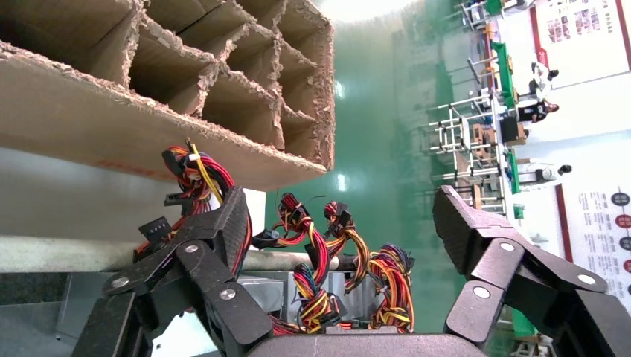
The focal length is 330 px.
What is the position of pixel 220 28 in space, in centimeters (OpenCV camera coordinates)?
(-12.6, -20.0, 42.1)

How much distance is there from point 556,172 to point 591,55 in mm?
1553

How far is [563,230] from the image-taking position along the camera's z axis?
13.536 ft

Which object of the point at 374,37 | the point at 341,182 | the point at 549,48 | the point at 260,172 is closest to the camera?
the point at 260,172

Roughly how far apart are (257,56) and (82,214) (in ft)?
1.066

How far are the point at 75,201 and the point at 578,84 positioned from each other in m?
5.336

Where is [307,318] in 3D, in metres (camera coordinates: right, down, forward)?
(-0.009, 0.130, 0.307)

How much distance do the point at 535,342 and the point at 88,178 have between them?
4804 millimetres

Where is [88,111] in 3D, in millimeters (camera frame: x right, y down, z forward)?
(-196, -60, 276)

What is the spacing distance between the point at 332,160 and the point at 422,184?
2.644 metres

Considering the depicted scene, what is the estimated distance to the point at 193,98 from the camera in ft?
1.125

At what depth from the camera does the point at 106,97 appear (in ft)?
0.831

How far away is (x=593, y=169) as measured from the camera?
13.079 feet

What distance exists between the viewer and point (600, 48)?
398.0 centimetres

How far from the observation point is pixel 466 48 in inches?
188.85

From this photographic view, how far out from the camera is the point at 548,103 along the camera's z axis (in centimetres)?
401.7

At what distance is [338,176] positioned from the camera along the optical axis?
1.915 metres

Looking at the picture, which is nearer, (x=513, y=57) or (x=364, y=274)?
(x=364, y=274)

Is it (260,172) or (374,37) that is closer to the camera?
(260,172)

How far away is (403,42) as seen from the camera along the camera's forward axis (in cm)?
291.3

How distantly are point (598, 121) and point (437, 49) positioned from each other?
7.336 ft

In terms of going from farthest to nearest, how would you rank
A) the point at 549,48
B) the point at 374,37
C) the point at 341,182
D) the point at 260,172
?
the point at 549,48, the point at 374,37, the point at 341,182, the point at 260,172

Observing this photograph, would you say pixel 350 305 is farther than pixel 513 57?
No
